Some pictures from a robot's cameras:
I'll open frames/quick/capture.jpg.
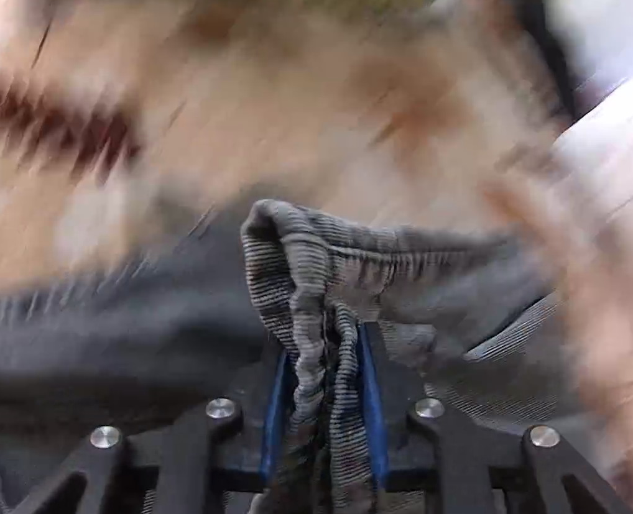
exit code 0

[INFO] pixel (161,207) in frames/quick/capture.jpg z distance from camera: 19.4 cm
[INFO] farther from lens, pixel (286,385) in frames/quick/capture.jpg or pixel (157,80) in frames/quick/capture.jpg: Pixel (157,80) in frames/quick/capture.jpg
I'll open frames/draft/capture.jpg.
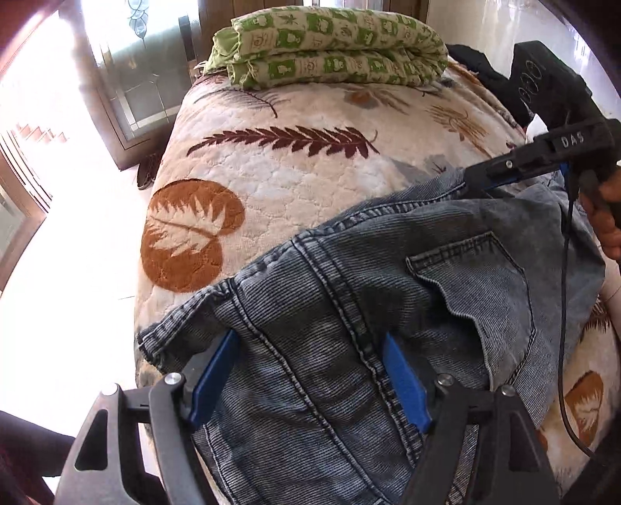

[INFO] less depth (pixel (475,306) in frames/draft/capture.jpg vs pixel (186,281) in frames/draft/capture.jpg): Pixel (475,306) in frames/draft/capture.jpg
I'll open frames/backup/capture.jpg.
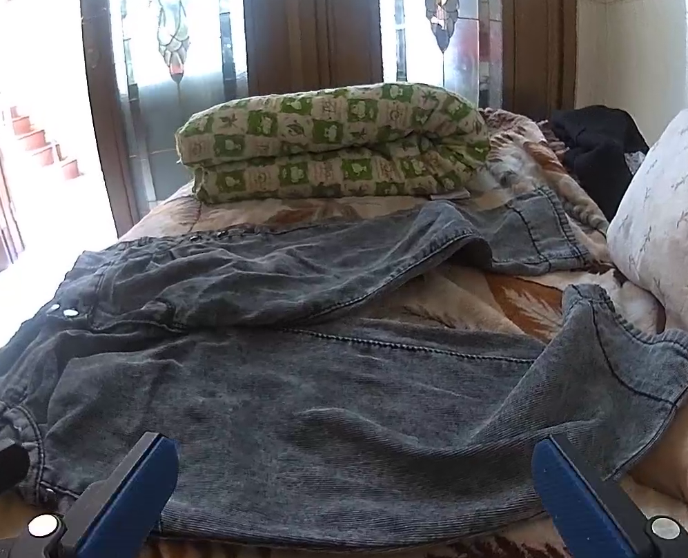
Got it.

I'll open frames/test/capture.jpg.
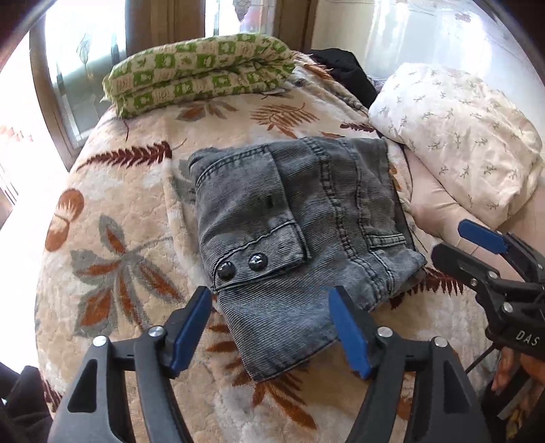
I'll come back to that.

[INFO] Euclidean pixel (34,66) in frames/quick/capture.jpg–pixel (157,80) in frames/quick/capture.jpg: 9.9 cm
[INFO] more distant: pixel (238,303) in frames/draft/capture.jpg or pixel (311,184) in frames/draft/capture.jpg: Pixel (311,184) in frames/draft/capture.jpg
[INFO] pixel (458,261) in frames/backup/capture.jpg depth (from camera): 43.9 cm
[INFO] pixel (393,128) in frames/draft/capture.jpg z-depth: 26.5 cm
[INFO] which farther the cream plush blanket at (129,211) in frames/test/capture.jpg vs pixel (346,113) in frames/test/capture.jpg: Pixel (346,113) in frames/test/capture.jpg
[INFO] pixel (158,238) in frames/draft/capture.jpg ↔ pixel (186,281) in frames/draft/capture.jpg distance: 6.5 cm
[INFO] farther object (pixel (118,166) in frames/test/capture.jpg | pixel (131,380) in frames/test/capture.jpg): Pixel (118,166) in frames/test/capture.jpg
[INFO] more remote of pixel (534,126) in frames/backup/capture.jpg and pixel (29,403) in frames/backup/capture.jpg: Pixel (534,126) in frames/backup/capture.jpg
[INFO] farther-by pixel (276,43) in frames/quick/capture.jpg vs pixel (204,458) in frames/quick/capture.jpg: 22.8 cm
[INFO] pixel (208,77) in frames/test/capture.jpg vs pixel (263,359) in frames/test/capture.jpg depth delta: 26.4 cm
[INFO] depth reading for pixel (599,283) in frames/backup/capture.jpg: 39.4 cm
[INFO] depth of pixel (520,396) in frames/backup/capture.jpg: 24.7 cm
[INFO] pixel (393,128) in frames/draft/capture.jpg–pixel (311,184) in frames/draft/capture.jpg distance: 17.0 cm
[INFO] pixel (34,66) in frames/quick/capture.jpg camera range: 19.1 cm
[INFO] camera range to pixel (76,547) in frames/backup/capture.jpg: 5.7 cm
